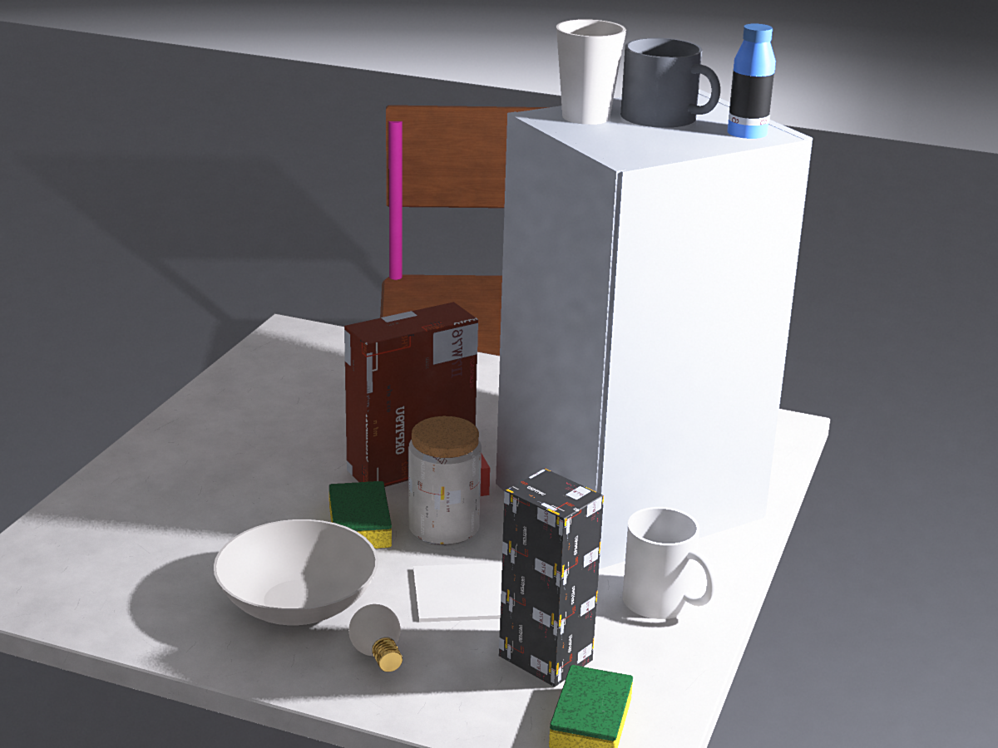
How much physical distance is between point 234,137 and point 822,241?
221.2cm

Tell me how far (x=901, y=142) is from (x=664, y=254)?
4.570 metres

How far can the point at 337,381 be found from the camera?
2.212 meters

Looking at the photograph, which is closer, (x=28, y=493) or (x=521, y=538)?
(x=521, y=538)

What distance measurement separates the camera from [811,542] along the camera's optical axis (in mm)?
3391

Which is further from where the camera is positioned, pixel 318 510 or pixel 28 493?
pixel 28 493

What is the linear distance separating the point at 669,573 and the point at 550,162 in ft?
1.523

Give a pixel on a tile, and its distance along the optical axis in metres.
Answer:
(458, 592), 1.743 metres

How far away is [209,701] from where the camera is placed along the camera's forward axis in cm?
159.4

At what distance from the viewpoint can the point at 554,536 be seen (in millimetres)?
1529

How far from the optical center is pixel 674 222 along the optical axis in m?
1.646

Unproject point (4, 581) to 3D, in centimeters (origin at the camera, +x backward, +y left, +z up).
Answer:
(-174.6, 55.4, -23.3)

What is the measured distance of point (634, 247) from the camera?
1.632m

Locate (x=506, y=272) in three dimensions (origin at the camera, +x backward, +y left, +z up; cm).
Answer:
(-183.1, -0.8, 12.0)

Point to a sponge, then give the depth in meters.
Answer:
[590,709], 1.526 meters

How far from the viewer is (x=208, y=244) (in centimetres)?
482.8

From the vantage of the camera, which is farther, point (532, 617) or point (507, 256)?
point (507, 256)

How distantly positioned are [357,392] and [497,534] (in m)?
0.245

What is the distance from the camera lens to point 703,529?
1.865 metres
